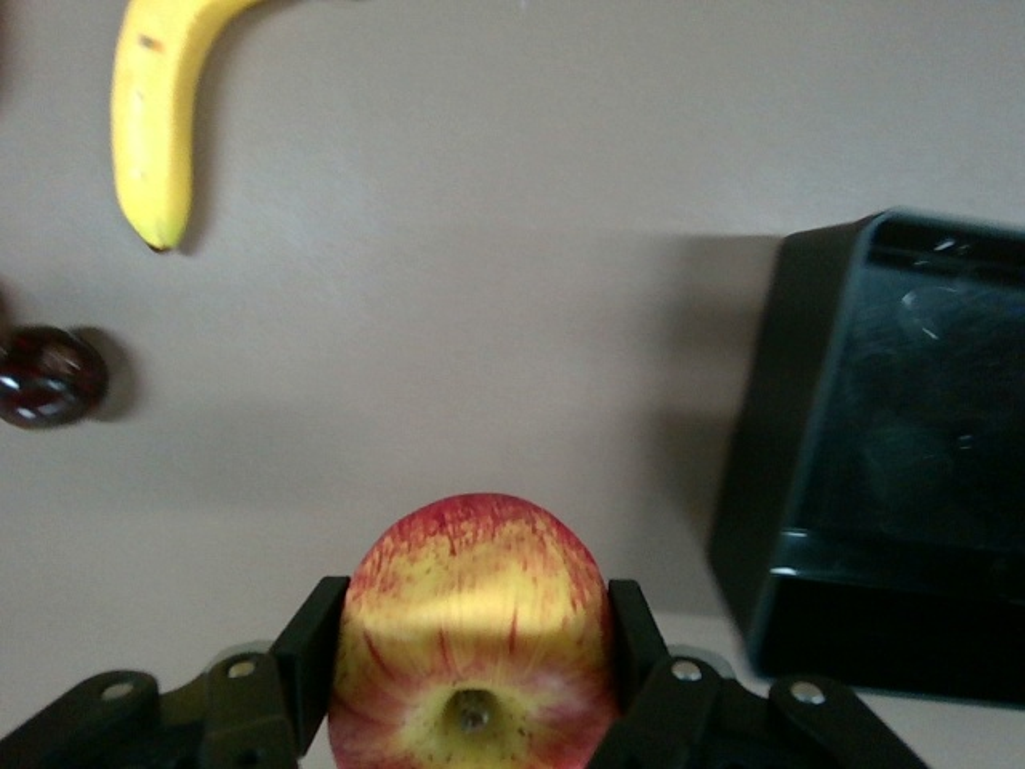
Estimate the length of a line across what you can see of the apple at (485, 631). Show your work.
Actual span: about 5.7 cm
Edge pixels: (340, 631), (612, 631)
Span in pixels = 612 - 340 = 272 px
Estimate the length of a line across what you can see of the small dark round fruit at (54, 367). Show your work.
Actual span: about 5.5 cm
Edge pixels: (54, 329), (54, 425)
Span in pixels = 425 - 329 = 96 px
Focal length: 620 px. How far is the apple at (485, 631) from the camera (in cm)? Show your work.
Distance = focal length * actual span / span in pixels = 620 * 5.7 / 272 = 13.0 cm
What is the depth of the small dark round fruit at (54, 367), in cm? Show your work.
Distance = focal length * actual span / span in pixels = 620 * 5.5 / 96 = 35.5 cm
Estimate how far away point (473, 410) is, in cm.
39.6
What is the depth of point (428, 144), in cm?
36.5
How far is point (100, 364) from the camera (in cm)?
36.6
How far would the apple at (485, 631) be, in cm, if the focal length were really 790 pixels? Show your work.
Distance = focal length * actual span / span in pixels = 790 * 5.7 / 272 = 16.6 cm
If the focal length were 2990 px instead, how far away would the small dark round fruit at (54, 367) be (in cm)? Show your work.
Distance = focal length * actual span / span in pixels = 2990 * 5.5 / 96 = 171.3 cm
